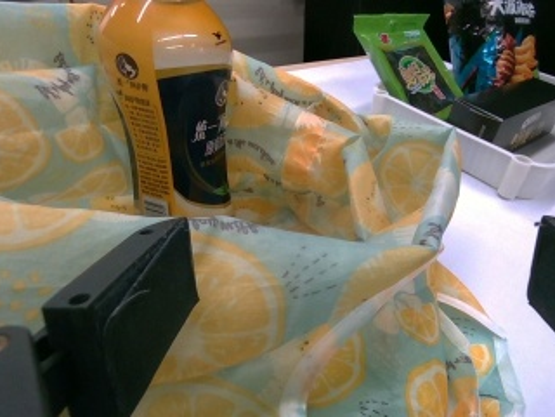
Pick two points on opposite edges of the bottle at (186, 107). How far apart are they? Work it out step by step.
Real size ≈ 4.9 cm
Endpoints: (120, 107), (226, 107)
Size in the image = 226 - 120 = 106 px
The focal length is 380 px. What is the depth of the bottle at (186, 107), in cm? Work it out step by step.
Distance = focal length * real size / size in the image = 380 * 4.9 / 106 = 17.6 cm
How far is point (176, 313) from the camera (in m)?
0.079
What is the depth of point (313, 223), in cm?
24.3
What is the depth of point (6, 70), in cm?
17.1
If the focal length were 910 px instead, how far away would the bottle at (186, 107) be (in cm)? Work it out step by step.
Distance = focal length * real size / size in the image = 910 * 4.9 / 106 = 42.1 cm
